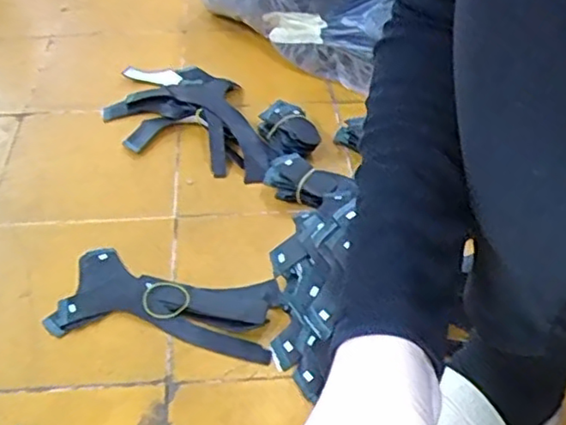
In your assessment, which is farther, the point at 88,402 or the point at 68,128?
the point at 68,128

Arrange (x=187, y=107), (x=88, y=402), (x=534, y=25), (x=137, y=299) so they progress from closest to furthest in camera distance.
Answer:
(x=534, y=25) → (x=88, y=402) → (x=137, y=299) → (x=187, y=107)

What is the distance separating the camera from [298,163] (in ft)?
2.281

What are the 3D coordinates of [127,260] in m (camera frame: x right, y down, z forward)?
(-0.153, 0.047, 0.632)

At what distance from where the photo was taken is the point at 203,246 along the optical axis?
649 mm

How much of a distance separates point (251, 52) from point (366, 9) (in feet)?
0.695

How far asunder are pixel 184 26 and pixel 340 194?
47.1 centimetres

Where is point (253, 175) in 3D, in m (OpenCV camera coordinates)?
(-0.033, -0.041, 0.718)

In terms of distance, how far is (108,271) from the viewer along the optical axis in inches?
24.41

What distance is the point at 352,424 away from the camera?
0.845ft

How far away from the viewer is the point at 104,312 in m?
0.589

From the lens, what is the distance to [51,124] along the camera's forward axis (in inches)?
31.82

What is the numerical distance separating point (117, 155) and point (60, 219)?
0.365 feet

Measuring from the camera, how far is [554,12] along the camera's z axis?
25.0 centimetres

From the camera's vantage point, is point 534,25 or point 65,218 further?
point 65,218

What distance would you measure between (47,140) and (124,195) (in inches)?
5.95

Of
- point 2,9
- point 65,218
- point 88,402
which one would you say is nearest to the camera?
point 88,402

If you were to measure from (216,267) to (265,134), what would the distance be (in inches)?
8.53

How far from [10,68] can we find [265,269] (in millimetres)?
504

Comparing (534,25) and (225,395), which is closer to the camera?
(534,25)

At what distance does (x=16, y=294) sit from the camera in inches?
23.95

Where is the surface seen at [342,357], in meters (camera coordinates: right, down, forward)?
(0.025, 0.061, 0.276)

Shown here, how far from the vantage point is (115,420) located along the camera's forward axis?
517 millimetres
